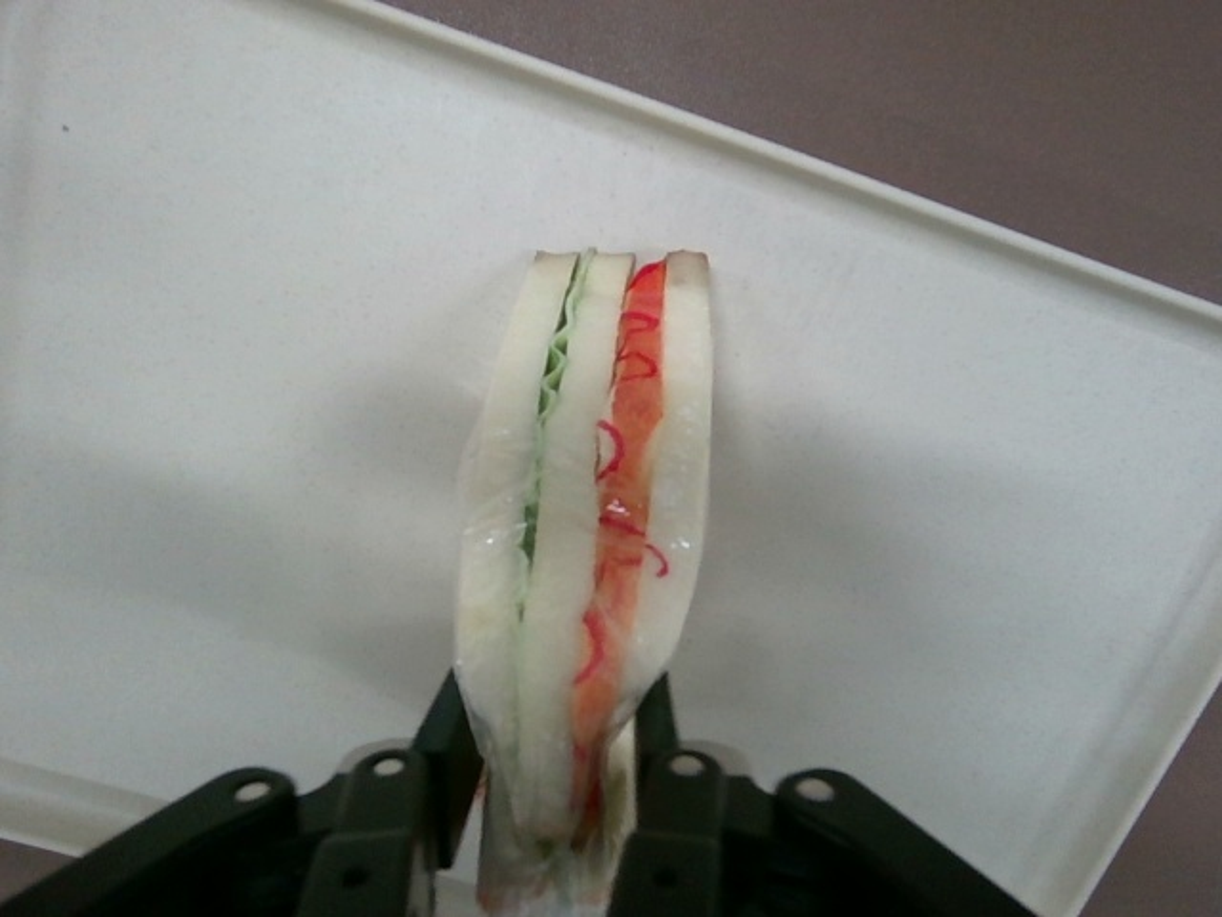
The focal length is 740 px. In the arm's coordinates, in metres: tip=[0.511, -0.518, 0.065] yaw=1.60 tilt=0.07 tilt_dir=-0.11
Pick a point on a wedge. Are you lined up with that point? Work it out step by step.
Wedge: at (583, 572)
Spot straight below the gripper: (561, 705)
Gap right in the picture ≈ 0.006 m
Gap up in the picture ≈ 0.038 m
Picture right, in the arm's axes = (cos(yaw), sin(yaw)) = (cos(1.60), sin(1.60)) = (-0.029, 1.000)
Picture up, in the arm's axes = (-sin(yaw), cos(yaw)) = (-1.000, -0.029)
Move = gap right × picture right + gap up × picture up = 0.006 × (-0.029, 1.000) + 0.038 × (-1.000, -0.029) = (-0.038, 0.005) m
New position = tip + move = (0.511, -0.518) + (-0.038, 0.005) = (0.473, -0.513) m
Distance to move = √((-0.038)² + 0.005²) = 0.038 m
Lined up (within 0.02 m)? 0.038 ≥ 0.02, so no
